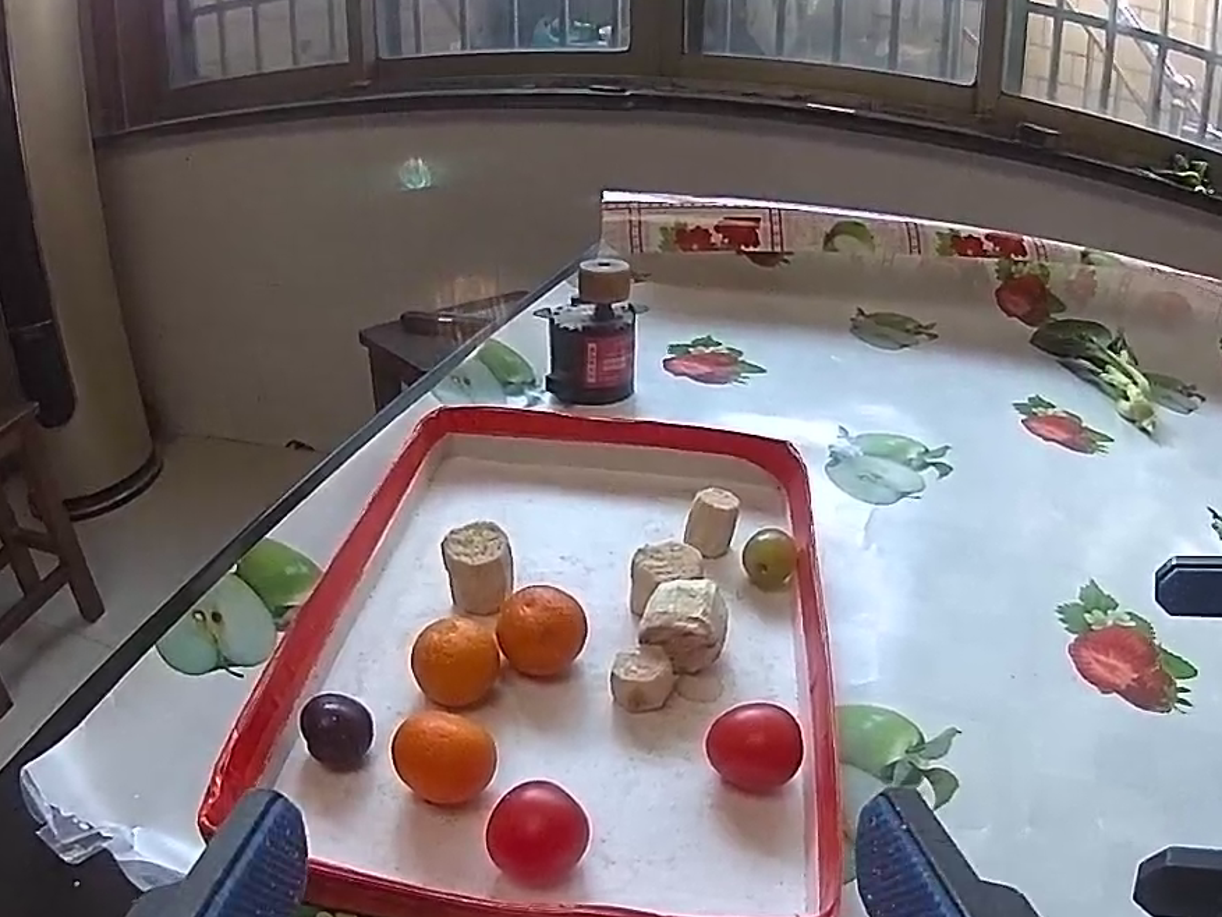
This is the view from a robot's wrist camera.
**With an aperture of 2.1 cm, is the gripper too narrow for the orange at (447, 760)? Reply YES or NO.**
YES

**Toward the red tomato at (757, 747): must the orange at (447, 760) shift left or right in the frame?**
right

**Is the measured width of the red tomato at (757, 747) below 2 cm? Reply YES or NO.**
NO

